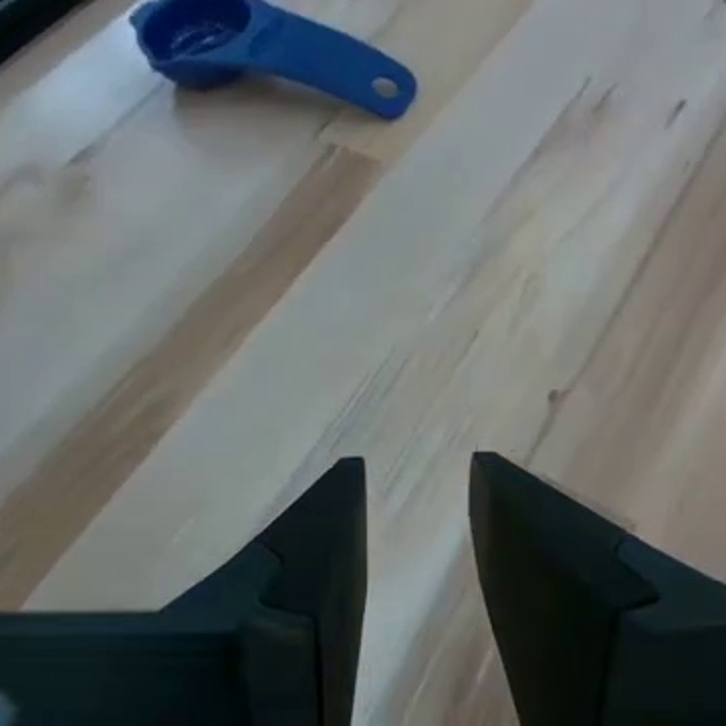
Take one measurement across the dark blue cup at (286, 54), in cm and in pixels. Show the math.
Actual size ~ 12.3 cm
Opposite edges: (134, 31), (413, 74)
Apparent size = sqrt((413 - 134)**2 + (74 - 31)**2) = 282 px
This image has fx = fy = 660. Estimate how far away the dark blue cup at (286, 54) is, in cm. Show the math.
Distance from the camera = focal length * actual size / apparent size = 660 * 12.3 / 282 = 28.8 cm
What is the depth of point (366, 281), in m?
0.224
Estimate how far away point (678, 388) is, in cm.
18.7
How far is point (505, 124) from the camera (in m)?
0.254
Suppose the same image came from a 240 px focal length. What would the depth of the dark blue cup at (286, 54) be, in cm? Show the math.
Distance from the camera = focal length * actual size / apparent size = 240 * 12.3 / 282 = 10.5 cm
